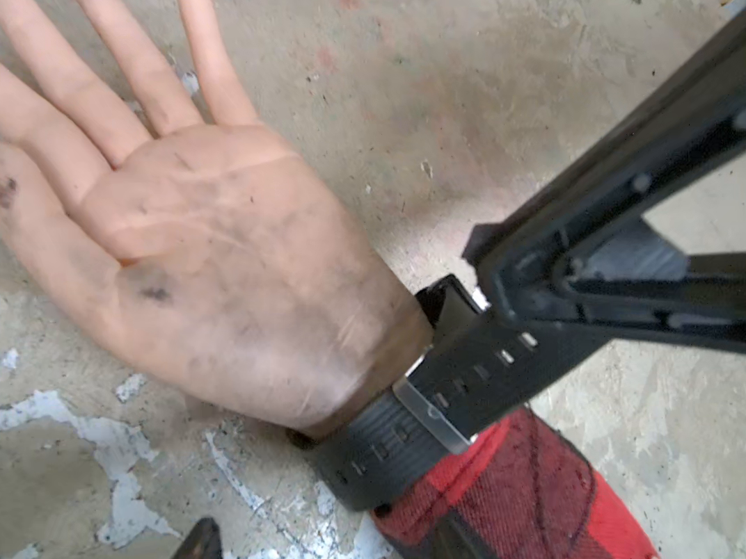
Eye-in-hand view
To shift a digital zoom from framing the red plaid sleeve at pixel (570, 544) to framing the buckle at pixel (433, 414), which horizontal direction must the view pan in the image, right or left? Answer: left
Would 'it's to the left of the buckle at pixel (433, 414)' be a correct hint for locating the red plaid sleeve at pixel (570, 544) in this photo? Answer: no
